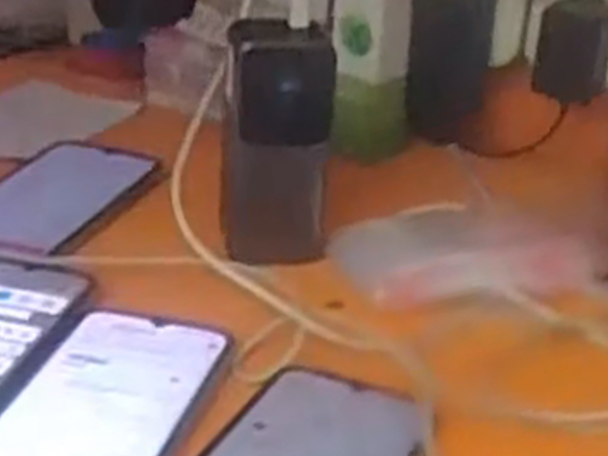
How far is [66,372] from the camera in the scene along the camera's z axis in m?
0.55

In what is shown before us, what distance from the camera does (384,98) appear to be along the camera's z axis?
846mm

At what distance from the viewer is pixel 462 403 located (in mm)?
570

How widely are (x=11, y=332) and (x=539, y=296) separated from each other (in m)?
0.28

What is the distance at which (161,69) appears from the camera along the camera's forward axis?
3.122ft

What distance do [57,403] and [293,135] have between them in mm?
222

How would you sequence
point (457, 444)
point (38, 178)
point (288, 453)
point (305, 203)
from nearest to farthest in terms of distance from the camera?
point (288, 453) → point (457, 444) → point (305, 203) → point (38, 178)

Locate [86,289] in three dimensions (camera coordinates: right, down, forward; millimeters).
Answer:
(-114, 32, 628)

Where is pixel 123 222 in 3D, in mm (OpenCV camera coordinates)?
(-105, -3, 701)

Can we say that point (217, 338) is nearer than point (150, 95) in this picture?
Yes

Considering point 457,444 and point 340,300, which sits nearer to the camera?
point 457,444

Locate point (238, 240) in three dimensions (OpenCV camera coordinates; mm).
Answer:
(-37, 7, 688)

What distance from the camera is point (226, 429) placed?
1.709 feet

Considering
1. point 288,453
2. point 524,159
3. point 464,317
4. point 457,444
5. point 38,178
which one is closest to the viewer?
point 288,453

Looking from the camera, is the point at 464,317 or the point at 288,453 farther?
the point at 464,317

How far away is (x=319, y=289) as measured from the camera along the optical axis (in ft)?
2.11

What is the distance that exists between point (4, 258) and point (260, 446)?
0.22 meters

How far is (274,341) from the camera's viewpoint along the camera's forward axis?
1.932 ft

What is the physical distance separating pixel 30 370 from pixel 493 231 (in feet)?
1.03

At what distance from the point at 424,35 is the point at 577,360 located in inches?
13.75

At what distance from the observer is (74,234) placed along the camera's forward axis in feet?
2.25

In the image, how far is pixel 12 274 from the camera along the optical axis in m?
0.64

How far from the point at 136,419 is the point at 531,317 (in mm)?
220
